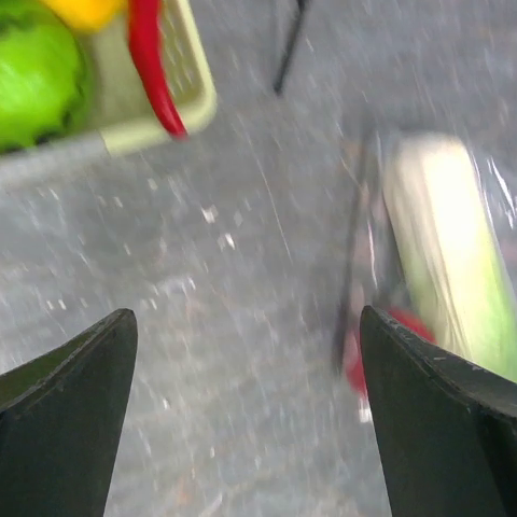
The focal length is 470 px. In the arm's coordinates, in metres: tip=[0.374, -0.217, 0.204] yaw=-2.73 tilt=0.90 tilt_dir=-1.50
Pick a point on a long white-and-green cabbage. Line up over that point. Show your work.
Long white-and-green cabbage: at (462, 296)
Going straight down, the gripper lands at: (142, 273)
Gap right in the image ≈ 0.225 m
Gap up in the image ≈ -0.021 m
Image right, in the arm's axes = (cos(yaw), sin(yaw)) = (cos(-2.73), sin(-2.73)) = (-0.916, -0.400)
Image up, in the arm's axes = (-sin(yaw), cos(yaw)) = (0.400, -0.916)
Move = gap right * image right + gap up * image up = 0.225 * (-0.916, -0.400) + (-0.021) * (0.400, -0.916) = (-0.214, -0.071) m
Goal = tip + move = (0.374, -0.217) + (-0.214, -0.071) = (0.160, -0.288) m
Length of the move = sqrt((-0.214)^2 + (-0.071)^2) = 0.225 m
Lined up to begin with (within 0.02 m)? 0.225 >= 0.02, so no
